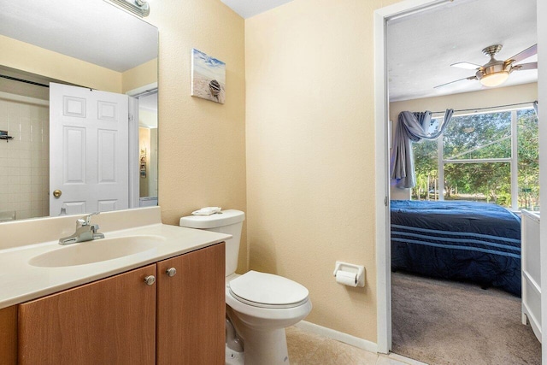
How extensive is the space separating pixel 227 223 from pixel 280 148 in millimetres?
709

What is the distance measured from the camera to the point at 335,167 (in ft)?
5.87

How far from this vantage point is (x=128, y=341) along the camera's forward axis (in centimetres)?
82

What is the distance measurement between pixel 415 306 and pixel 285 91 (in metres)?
2.05

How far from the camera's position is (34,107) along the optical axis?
1.12m

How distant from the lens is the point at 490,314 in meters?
2.09

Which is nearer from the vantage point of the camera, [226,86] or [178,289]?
[178,289]

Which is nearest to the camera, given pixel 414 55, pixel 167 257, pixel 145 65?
pixel 167 257

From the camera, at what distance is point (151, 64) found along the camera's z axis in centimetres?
152

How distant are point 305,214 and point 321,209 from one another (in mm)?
132

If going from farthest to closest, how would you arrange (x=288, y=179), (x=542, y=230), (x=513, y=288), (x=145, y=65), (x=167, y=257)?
(x=513, y=288)
(x=288, y=179)
(x=145, y=65)
(x=542, y=230)
(x=167, y=257)

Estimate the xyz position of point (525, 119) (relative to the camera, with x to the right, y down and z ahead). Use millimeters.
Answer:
(3662, -920, 3887)

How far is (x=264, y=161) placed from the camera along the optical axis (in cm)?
210

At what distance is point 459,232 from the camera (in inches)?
105

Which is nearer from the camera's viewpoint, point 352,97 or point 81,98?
point 81,98

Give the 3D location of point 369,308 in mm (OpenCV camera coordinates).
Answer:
(601, 785, 1669)

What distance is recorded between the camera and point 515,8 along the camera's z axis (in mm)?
2102

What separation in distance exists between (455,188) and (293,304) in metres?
4.30

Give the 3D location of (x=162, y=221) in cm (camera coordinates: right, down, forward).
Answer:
(-65, 23, 158)

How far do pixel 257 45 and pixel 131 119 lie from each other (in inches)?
46.7

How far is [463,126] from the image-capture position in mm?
4352

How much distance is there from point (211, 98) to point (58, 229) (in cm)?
116

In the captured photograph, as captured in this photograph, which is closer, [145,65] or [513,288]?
[145,65]
